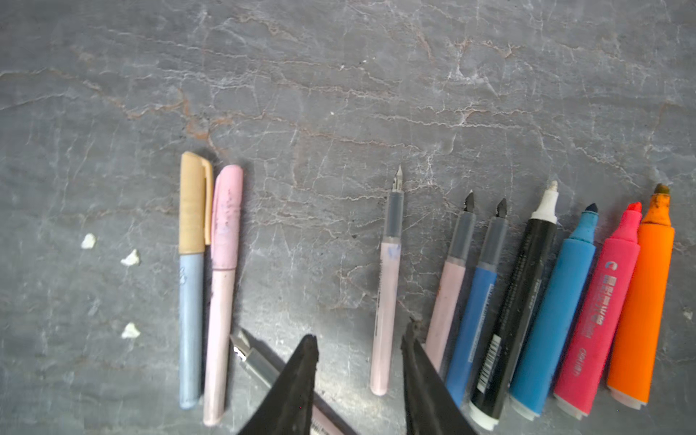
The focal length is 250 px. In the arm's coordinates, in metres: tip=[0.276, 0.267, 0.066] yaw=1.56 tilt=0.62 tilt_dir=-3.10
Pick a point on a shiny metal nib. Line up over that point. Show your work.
Shiny metal nib: at (398, 181)
Where the gripper would land: (357, 312)
Offset right in the image ≈ 0.027 m
Offset up in the image ≈ 0.075 m
Image right, in the arm's axes = (cos(yaw), sin(yaw)) = (cos(1.56), sin(1.56)) = (0.011, 1.000)
Image up, in the arm's axes = (-sin(yaw), cos(yaw)) = (-1.000, 0.011)
Move = offset right · image right + offset up · image up = 0.027 · (0.011, 1.000) + 0.075 · (-1.000, 0.011) = (-0.075, 0.028) m
Goal = tip + move = (0.276, 0.267) + (-0.075, 0.028) = (0.201, 0.295) m
Distance to move = √((-0.075)² + 0.028²) = 0.080 m
Lined up to begin with (within 0.02 m)? 0.080 ≥ 0.02, so no
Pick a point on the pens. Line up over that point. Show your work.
Pens: at (559, 301)
Where the gripper would land: (357, 312)
Offset right in the image ≈ 0.115 m
Offset up in the image ≈ 0.008 m
Image right, in the arm's axes = (cos(yaw), sin(yaw)) = (cos(1.56), sin(1.56)) = (0.011, 1.000)
Image up, in the arm's axes = (-sin(yaw), cos(yaw)) = (-1.000, 0.011)
Move = offset right · image right + offset up · image up = 0.115 · (0.011, 1.000) + 0.008 · (-1.000, 0.011) = (-0.007, 0.115) m
Goal = tip + move = (0.276, 0.267) + (-0.007, 0.115) = (0.269, 0.382) m
Distance to move = √((-0.007)² + 0.115²) = 0.115 m
Lined up to begin with (within 0.02 m)? 0.115 ≥ 0.02, so no
